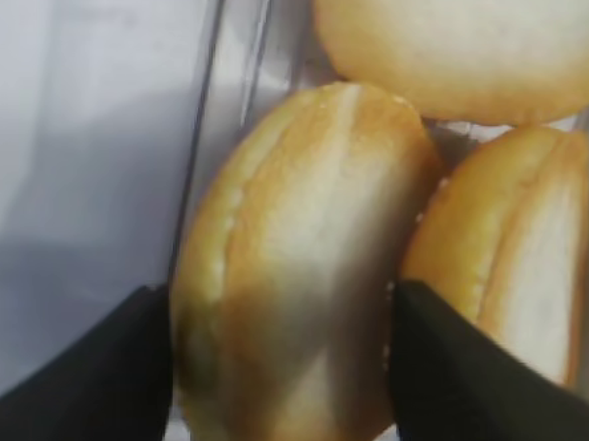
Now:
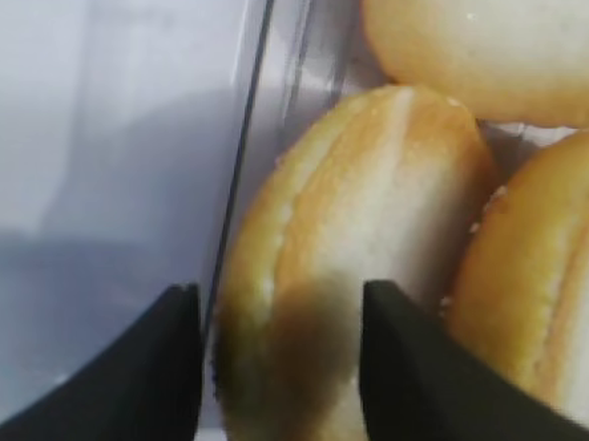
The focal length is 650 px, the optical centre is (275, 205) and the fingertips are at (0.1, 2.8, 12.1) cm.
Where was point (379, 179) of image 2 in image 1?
[327, 170]
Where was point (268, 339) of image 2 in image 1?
[218, 316]
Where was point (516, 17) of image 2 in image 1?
[458, 21]
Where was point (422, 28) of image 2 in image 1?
[370, 29]
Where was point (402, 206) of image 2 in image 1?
[350, 196]
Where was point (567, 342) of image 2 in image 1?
[499, 319]
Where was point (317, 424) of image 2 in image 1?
[270, 401]
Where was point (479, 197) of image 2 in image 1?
[425, 190]
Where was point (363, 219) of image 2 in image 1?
[312, 207]
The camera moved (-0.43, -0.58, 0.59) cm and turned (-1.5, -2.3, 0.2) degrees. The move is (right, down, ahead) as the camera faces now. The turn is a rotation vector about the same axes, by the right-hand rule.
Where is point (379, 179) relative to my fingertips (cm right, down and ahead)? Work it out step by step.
Match in image 1: (327, 170)
Lens distortion: small
Corrected for the turn = (327, 170) rotated by (1.5, 2.3, -0.2) degrees = (353, 152)
Shift in y = 152 - 179 = -27 px
Pixels from centre = 152 - 205 = -53 px
Depth = (focal length · move down - pixels from centre · move ahead) / shift = (650 · (-0.58) - (-53) · 0.59) / (-27) = (-377 - (-31.27)) / (-27) = -345.73 / (-27) = 12.8 cm
Right of the camera = (x - centre x) · depth / focal length = (379 - 275) · 12.8 / 650 = 2.0 cm
Down from the camera = (y - centre y) · depth / focal length = (179 - 205) · 12.8 / 650 = -0.5 cm
Offset = (right, down, depth) - fingertips = (2.0, -0.5, 12.8) - (0.1, 2.8, 12.1) = (1.9, -3.3, 0.7) cm
Between the fingers? no
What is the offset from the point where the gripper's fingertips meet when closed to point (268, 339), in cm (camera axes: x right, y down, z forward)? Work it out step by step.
Match in image 1: (218, 316)
Lens distortion: small
Corrected for the turn = (218, 316) rotated by (1.5, 2.3, -0.2) degrees = (245, 298)
Shift in y = 298 - 339 = -41 px
Pixels from centre = 298 - 205 = 93 px
Depth = (focal length · move down - pixels from centre · move ahead) / shift = (650 · (-0.58) - 93 · 0.59) / (-41) = (-377 - 54.87) / (-41) = -431.87 / (-41) = 10.5 cm
Right of the camera = (x - centre x) · depth / focal length = (268 - 275) · 10.5 / 650 = -0.1 cm
Down from the camera = (y - centre y) · depth / focal length = (339 - 205) · 10.5 / 650 = 2.2 cm
Offset = (right, down, depth) - fingertips = (-0.1, 2.2, 10.5) - (0.1, 2.8, 12.1) = (-0.2, -0.6, -1.6) cm
Between the fingers? maybe
